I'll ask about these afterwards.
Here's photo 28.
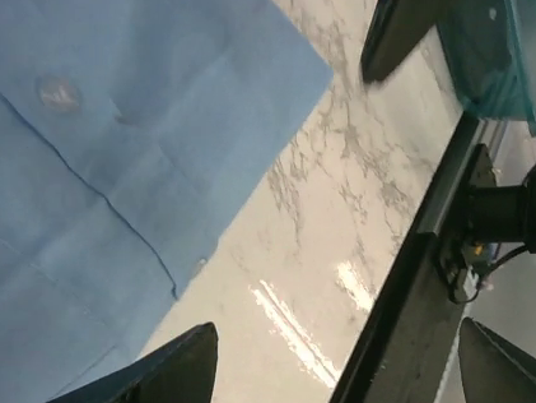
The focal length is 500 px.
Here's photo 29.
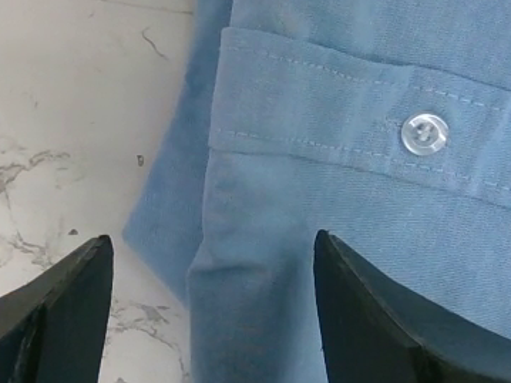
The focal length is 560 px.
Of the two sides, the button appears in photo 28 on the left.
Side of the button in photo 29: right.
